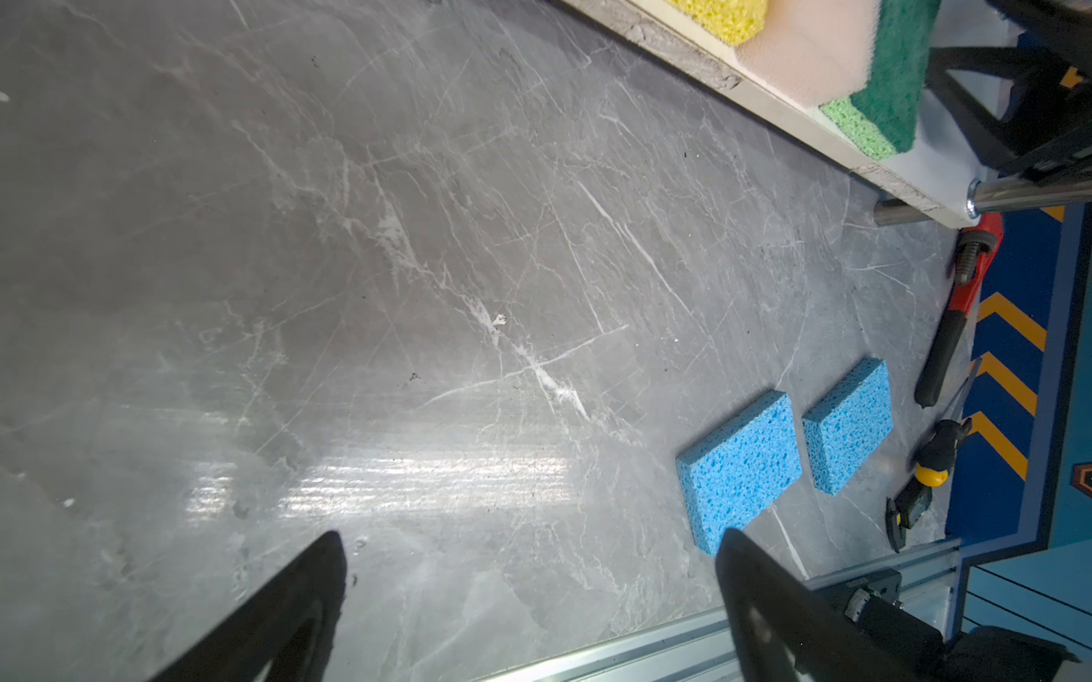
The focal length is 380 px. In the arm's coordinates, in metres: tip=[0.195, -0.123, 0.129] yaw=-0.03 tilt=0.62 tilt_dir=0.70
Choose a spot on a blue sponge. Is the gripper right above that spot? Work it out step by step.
Blue sponge: pixel (741, 467)
Where the gripper would land: (429, 425)
Error right in the image ≈ 0.230 m
Error up in the image ≈ -0.059 m
Image right, in the arm's axes = (cos(yaw), sin(yaw)) = (cos(-0.03), sin(-0.03)) = (1.000, -0.030)
Image up, in the arm's axes = (-sin(yaw), cos(yaw)) = (0.030, 1.000)
Move = error right × image right + error up × image up = 0.230 × (1.000, -0.030) + (-0.059) × (0.030, 1.000) = (0.228, -0.066) m
New position = tip + move = (0.195, -0.123) + (0.228, -0.066) = (0.423, -0.189) m
Distance to move = √(0.228² + (-0.066)²) = 0.237 m
Lined up (within 0.02 m)? 0.237 ≥ 0.02, so no
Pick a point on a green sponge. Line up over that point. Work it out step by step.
Green sponge: pixel (873, 115)
Where the gripper would land: (429, 425)
Error right in the image ≈ 0.226 m
Error up in the image ≈ 0.155 m
Image right, in the arm's axes = (cos(yaw), sin(yaw)) = (cos(-0.03), sin(-0.03)) = (1.000, -0.030)
Image up, in the arm's axes = (-sin(yaw), cos(yaw)) = (0.030, 1.000)
Move = error right × image right + error up × image up = 0.226 × (1.000, -0.030) + 0.155 × (0.030, 1.000) = (0.231, 0.148) m
New position = tip + move = (0.195, -0.123) + (0.231, 0.148) = (0.426, 0.025) m
Distance to move = √(0.231² + 0.148²) = 0.274 m
Lined up already (within 0.02 m)? 0.274 ≥ 0.02, so no
